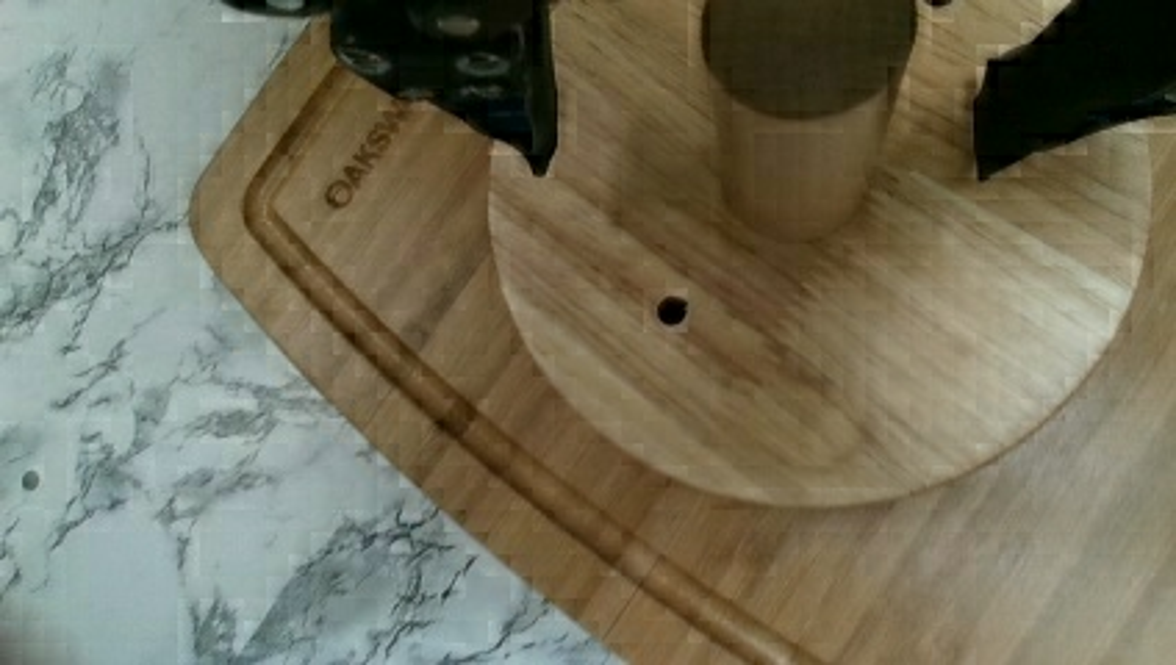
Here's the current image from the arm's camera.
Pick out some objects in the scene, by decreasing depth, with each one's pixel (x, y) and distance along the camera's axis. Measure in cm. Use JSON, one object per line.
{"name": "wooden cutting board", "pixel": [348, 220], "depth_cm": 23.5}
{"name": "round wooden board", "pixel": [905, 350], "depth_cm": 17.9}
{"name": "wooden cylinder", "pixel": [802, 90], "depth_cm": 12.5}

